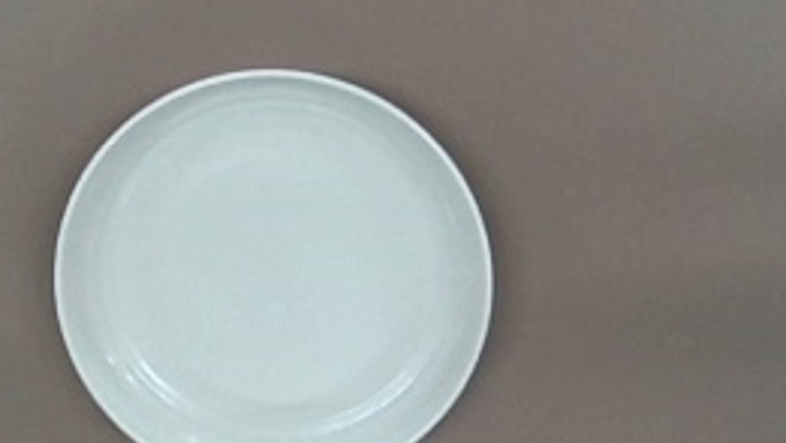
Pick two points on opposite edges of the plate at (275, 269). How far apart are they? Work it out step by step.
Real span ≈ 19.7 cm
Edge pixels: (55, 280), (489, 280)
Span in pixels = 489 - 55 = 434 px
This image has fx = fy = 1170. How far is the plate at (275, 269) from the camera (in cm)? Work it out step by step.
Distance = focal length × real span / span in pixels = 1170 × 19.7 / 434 = 53.1 cm
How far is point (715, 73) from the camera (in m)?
0.530
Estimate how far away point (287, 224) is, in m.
0.543
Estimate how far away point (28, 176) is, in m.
0.548
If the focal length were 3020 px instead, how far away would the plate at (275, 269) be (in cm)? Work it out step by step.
Distance = focal length × real span / span in pixels = 3020 × 19.7 / 434 = 137.1 cm
